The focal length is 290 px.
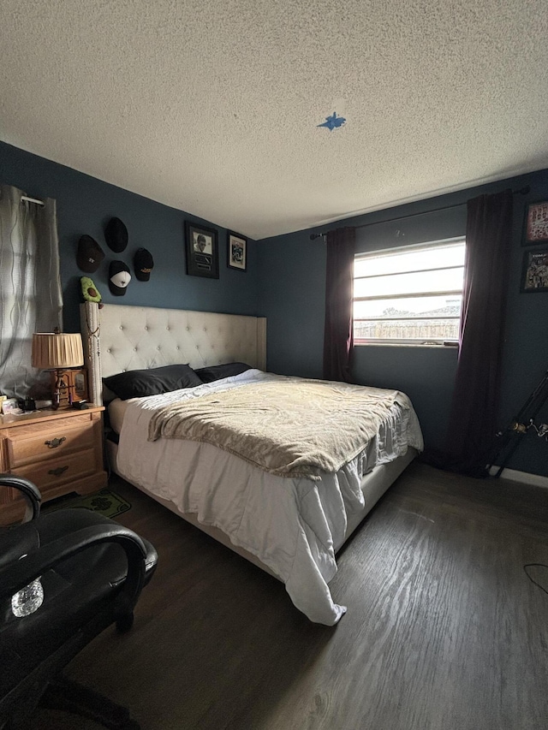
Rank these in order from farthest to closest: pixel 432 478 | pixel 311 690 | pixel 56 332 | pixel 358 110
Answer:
pixel 432 478 → pixel 56 332 → pixel 358 110 → pixel 311 690

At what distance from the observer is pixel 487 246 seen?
7.82 ft

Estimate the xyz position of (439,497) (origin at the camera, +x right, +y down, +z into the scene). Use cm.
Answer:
(124, 99, 216)

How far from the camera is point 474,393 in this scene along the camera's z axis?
97.6 inches

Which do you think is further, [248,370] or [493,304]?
[248,370]

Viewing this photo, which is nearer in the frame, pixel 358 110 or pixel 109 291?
pixel 358 110

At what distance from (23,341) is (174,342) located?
1220 millimetres

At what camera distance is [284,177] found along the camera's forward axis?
93.5 inches

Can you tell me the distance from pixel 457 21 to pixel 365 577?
249 cm

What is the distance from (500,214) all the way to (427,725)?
3.05 metres

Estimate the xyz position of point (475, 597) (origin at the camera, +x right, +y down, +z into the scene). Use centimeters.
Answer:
(94, 109, 135)

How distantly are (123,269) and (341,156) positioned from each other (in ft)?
6.46

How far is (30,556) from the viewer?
652 mm

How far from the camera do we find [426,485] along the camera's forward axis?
233 centimetres

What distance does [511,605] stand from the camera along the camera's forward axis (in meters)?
1.31

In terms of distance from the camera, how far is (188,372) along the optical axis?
2844mm

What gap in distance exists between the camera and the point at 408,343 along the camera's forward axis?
2.93 m

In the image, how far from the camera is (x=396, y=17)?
1145mm

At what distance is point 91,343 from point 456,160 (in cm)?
303

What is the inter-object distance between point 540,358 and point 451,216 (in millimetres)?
1425

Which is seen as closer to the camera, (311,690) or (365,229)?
(311,690)

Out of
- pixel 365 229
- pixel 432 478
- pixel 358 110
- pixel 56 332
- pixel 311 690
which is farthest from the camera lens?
pixel 365 229

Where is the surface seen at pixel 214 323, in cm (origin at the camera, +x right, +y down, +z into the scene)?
(-70, -50, 342)
